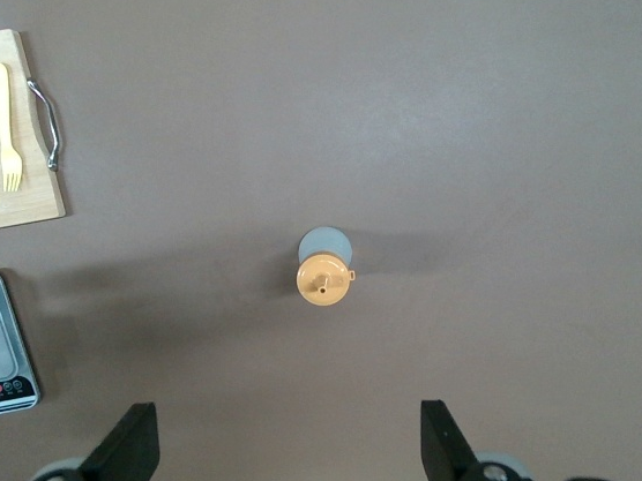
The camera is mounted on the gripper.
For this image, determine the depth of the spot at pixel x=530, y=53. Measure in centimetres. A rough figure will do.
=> Looks like 56 cm.
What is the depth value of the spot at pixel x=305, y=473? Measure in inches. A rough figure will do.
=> Around 26 in.
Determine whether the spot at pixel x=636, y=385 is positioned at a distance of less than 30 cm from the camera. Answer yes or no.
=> No
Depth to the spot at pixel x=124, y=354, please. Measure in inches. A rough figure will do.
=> Somewhere near 25 in.
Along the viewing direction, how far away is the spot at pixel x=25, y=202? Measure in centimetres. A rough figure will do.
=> Roughly 59 cm from the viewpoint.
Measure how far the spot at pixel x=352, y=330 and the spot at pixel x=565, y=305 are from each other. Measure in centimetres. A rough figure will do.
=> It comes to 29 cm.
